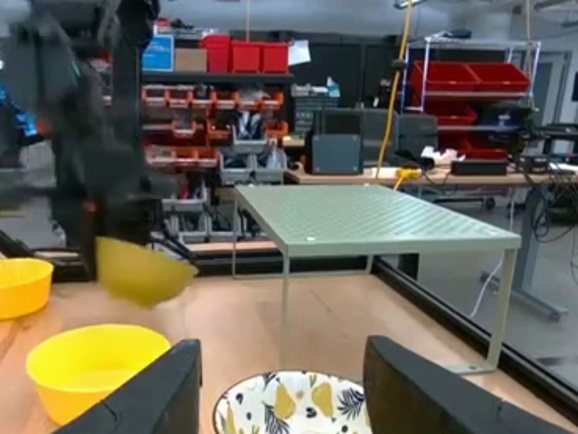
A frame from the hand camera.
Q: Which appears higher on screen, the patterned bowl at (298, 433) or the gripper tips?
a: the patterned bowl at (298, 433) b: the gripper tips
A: b
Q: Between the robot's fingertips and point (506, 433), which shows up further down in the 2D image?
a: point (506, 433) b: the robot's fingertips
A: a
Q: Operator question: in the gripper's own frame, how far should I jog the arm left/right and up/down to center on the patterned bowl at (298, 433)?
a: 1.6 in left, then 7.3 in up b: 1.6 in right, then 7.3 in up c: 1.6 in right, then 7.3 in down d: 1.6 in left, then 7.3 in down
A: c
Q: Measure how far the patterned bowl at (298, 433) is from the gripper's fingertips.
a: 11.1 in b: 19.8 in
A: a
